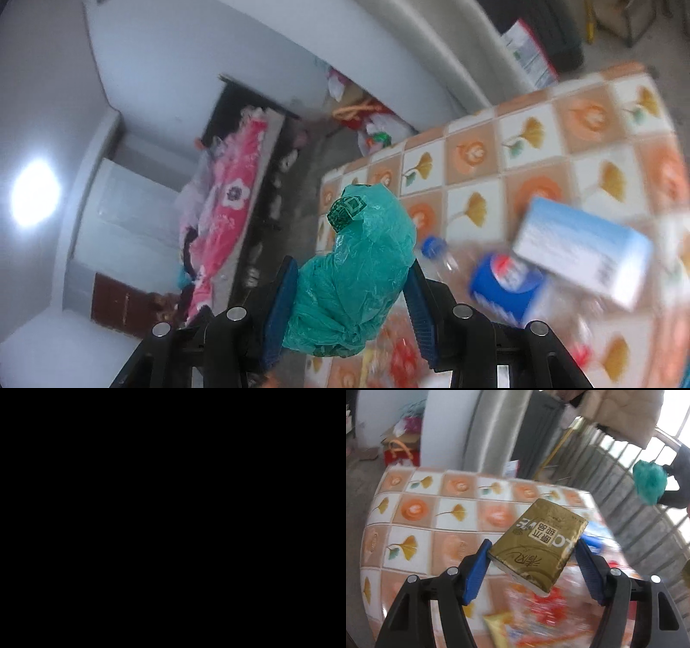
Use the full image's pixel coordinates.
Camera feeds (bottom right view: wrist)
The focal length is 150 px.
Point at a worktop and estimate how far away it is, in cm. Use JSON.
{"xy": [410, 493], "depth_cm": 27.1}
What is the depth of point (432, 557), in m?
0.21
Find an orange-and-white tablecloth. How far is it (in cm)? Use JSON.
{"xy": [418, 512], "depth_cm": 25.1}
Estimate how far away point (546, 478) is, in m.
1.38
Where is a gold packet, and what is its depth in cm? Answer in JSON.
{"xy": [539, 543], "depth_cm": 10.7}
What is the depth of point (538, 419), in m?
0.80
